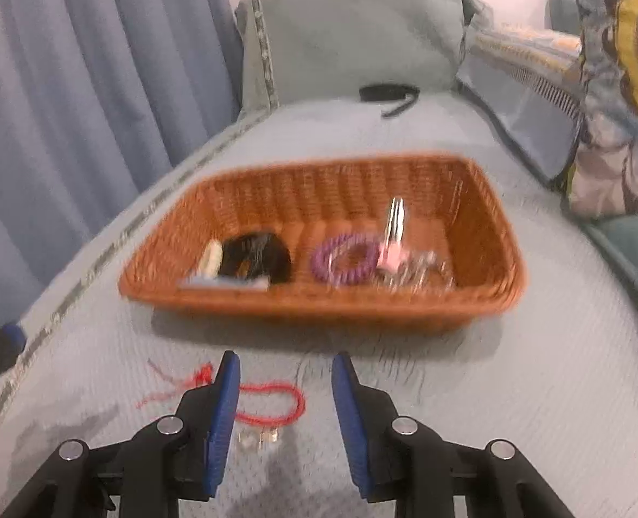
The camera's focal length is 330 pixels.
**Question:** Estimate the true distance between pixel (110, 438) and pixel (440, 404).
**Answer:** 230 millimeters

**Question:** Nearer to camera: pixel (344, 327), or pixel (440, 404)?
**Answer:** pixel (440, 404)

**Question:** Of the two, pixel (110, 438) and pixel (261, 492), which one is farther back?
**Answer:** pixel (110, 438)

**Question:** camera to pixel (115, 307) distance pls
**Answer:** 307 millimeters

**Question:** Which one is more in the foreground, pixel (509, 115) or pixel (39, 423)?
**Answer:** pixel (39, 423)

